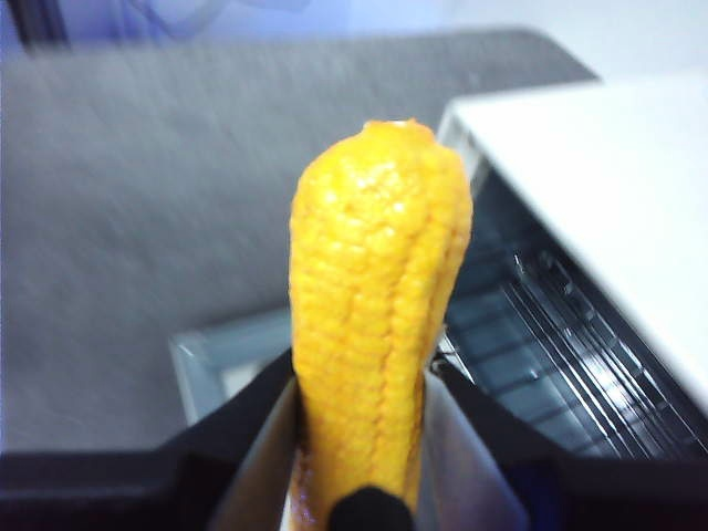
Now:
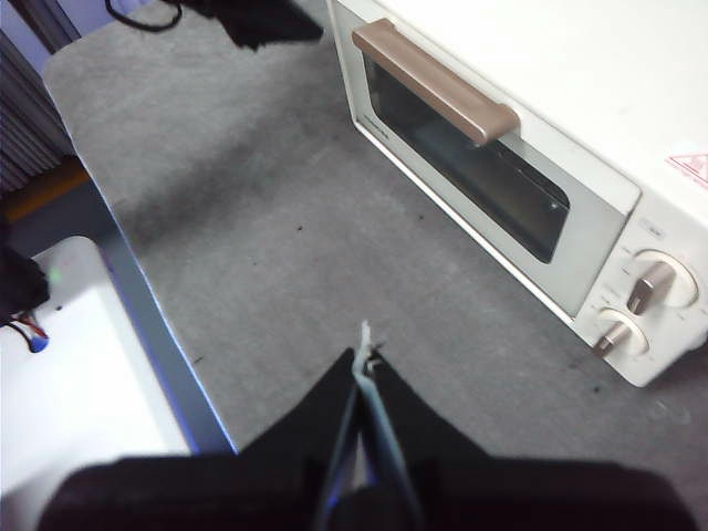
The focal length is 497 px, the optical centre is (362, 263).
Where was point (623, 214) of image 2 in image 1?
out of view
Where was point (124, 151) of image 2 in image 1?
[61, 216]
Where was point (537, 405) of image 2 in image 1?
out of view
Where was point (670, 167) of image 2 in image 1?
out of view
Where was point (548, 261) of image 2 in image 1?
out of view
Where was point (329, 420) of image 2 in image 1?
on the gripper
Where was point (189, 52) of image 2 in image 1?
[195, 119]
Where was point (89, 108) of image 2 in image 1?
[35, 141]
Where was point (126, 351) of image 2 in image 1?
out of view
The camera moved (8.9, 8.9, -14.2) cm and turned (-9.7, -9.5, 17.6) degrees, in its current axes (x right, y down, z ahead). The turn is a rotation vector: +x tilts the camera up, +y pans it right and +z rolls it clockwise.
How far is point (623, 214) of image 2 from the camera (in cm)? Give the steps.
In image 1: out of view, so can't triangulate
Depth ≈ 26.2 cm
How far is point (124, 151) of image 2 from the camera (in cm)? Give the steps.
In image 1: (61, 216)
Lens distortion: small
Without the rotation = (61, 216) rotated by (9.7, 9.5, -17.6) degrees = (148, 214)
Disparity in y = 214 − 151 = 63 px
Pixels from centre = 214 − 263 = -49 px
Depth = (focal length × move down − pixels from centre × move ahead) / disparity = (497 × 8.9 − (-49) × (-14.2)) / 63 = (4423.3 − 695.8) / 63 = 3727.5 / 63 = 59.2 cm
